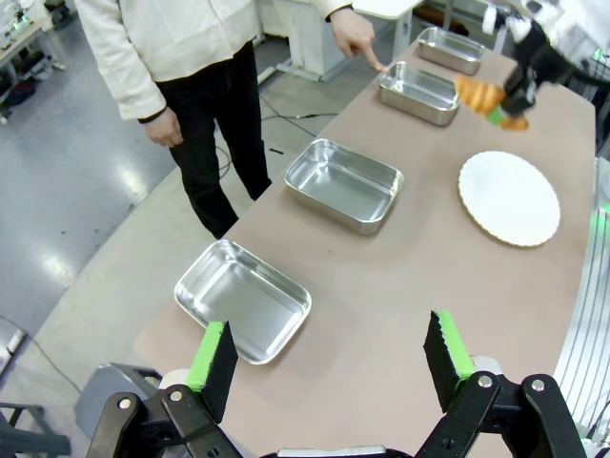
[request] Guess how far point (45, 62) is from the lens. Report lengths in m.
[reply] 2.960m
[request] Guess how far point (283, 383) is from the lens. Report lengths in m.
[reply] 0.462m
[request] Guess how far point (468, 263) is from the lens. Report lengths in m.
[reply] 0.534m
[request] Guess how far point (446, 378) is from the lens. Report lengths in m.
[reply] 0.105m
[request] Guess how far point (10, 244) is from the lens. Report lengths in m.
[reply] 1.753m
[request] Guess how far point (70, 69) is from the lens. Report lengths in m.
[reply] 2.909m
[request] what depth is point (548, 156) at
Report lengths in m.
[reply] 0.643m
